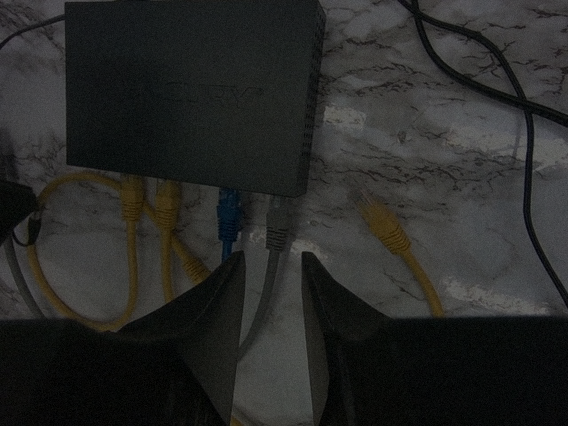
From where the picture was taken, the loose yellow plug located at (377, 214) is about 17.9cm away.
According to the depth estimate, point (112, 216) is 25.6cm from the camera.
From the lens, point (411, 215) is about 19.4cm away.
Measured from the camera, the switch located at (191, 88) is 19.3cm away.
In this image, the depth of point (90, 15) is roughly 20.5cm.
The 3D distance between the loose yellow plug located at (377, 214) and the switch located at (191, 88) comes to 12.3cm.
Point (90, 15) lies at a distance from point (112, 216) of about 13.0cm.
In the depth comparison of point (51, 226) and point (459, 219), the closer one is point (459, 219).
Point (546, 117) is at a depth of 15.9cm.
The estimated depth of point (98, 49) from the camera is 20.7cm.
